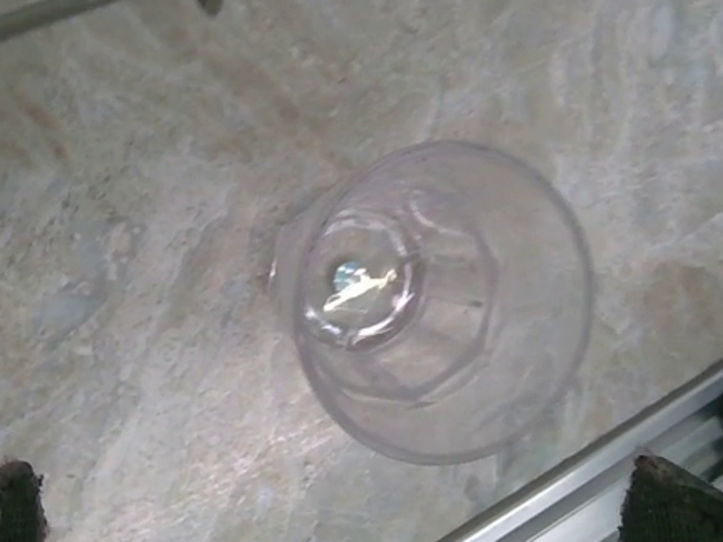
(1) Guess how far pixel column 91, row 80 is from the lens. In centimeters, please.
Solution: Looks like 21.9 centimeters.
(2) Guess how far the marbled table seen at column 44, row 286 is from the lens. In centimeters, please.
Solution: Looks like 21.9 centimeters.
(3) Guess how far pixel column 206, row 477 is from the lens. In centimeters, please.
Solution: Looks like 24.2 centimeters.
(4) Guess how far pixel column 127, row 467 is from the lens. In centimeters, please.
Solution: Looks like 23.2 centimeters.
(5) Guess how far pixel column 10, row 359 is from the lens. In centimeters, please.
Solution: Looks like 21.7 centimeters.
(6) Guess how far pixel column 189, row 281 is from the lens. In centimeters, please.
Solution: Looks like 23.4 centimeters.
